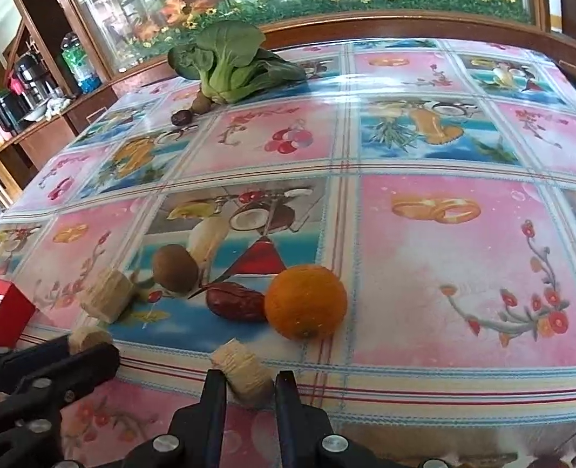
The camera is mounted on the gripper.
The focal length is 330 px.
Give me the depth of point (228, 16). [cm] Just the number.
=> 102.5
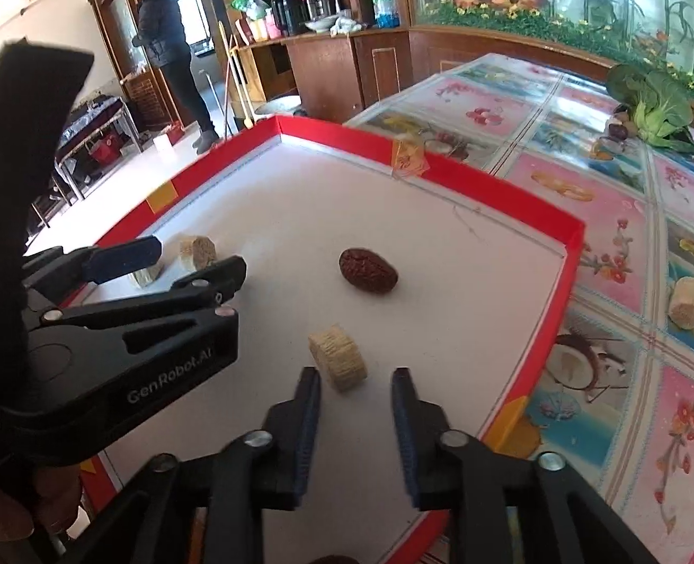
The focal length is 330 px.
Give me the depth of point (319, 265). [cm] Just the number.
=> 17.0
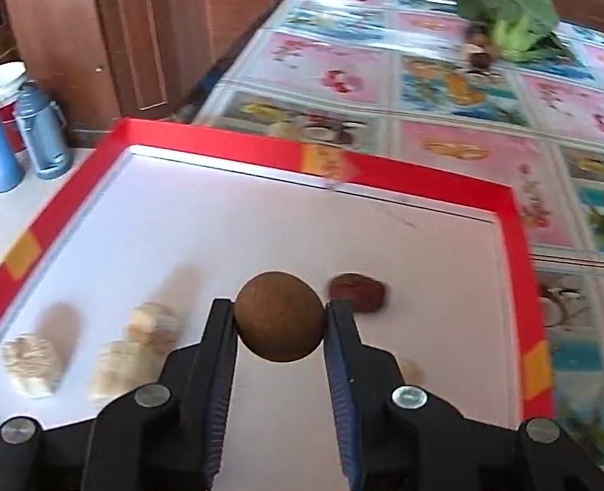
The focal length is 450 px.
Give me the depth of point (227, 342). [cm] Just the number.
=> 10.2
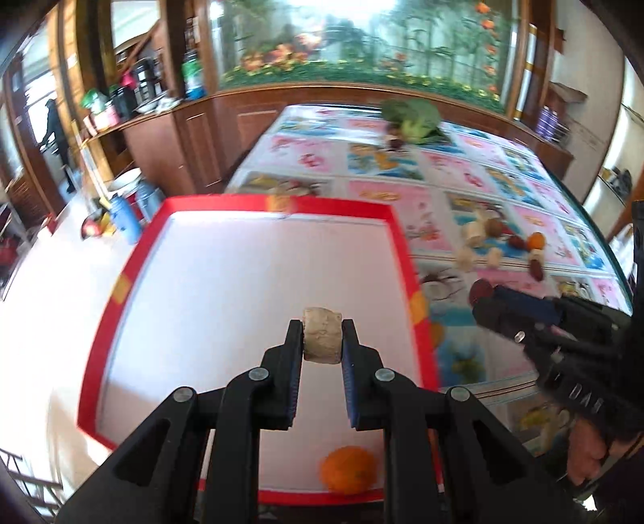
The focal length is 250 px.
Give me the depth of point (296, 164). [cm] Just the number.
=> 35.1
